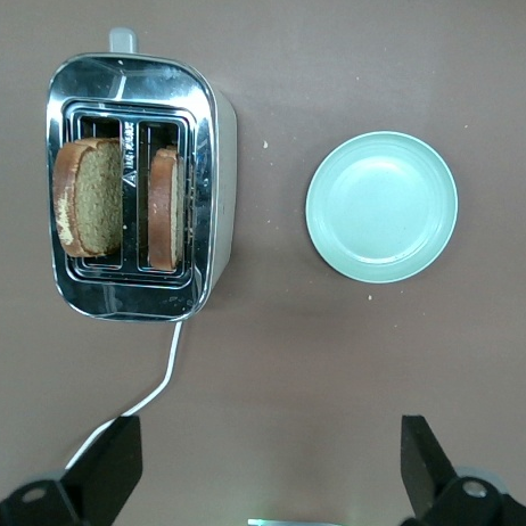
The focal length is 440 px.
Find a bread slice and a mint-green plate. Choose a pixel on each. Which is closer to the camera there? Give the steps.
Bread slice: at (88, 166), depth ≈ 37.2 cm
Mint-green plate: at (381, 195), depth ≈ 58.5 cm
Compare the depths: 37.2 < 58.5
Answer: bread slice
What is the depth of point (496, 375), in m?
0.66
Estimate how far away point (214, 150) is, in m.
0.40
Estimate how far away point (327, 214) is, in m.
0.58
